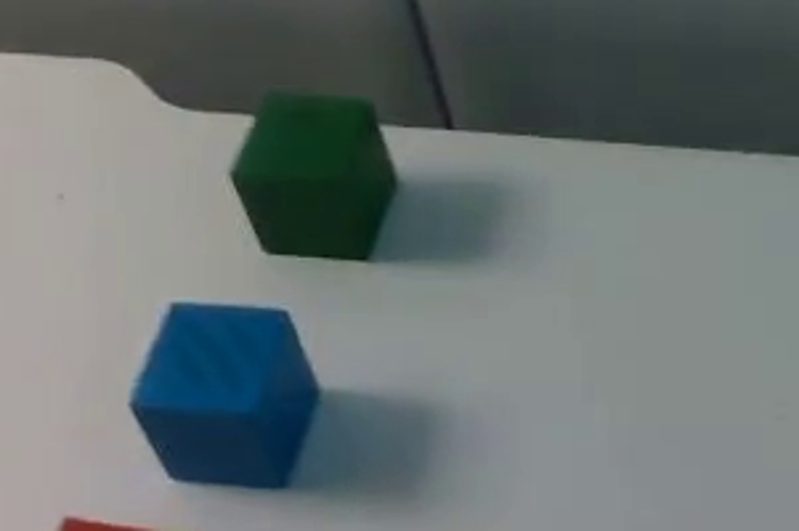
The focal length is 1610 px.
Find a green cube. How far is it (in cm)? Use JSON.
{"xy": [311, 173], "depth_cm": 66.7}
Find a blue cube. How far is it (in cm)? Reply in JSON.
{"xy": [224, 399], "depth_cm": 59.3}
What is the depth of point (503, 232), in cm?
69.8
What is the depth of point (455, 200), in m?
0.71
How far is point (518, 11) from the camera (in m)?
0.77
